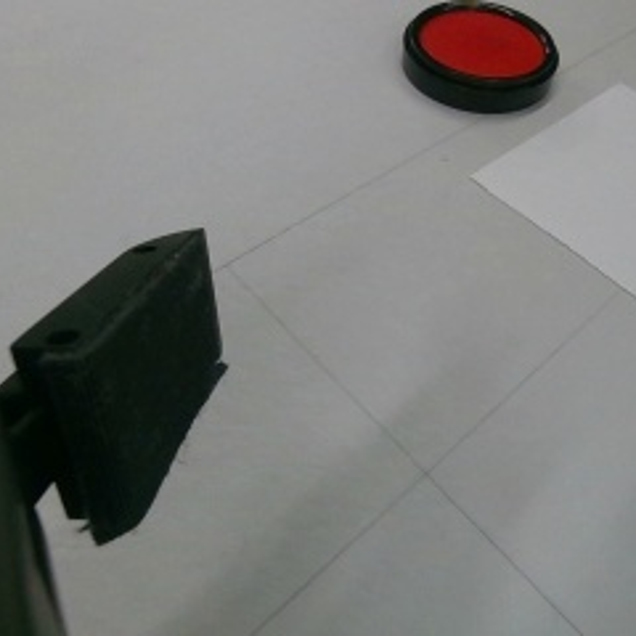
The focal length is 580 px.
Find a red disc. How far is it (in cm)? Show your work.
Pixel: (478, 43)
Endpoints: (420, 45), (541, 45)
Size in the image = 541 - 420 = 121 px
Actual size: about 5.5 cm
Distance = focal length * actual size / size in the image = 580 * 5.5 / 121 = 26.4 cm
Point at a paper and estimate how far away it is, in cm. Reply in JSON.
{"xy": [624, 178], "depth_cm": 22.8}
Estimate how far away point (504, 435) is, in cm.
16.1
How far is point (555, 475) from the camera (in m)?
0.155
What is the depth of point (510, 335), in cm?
18.0
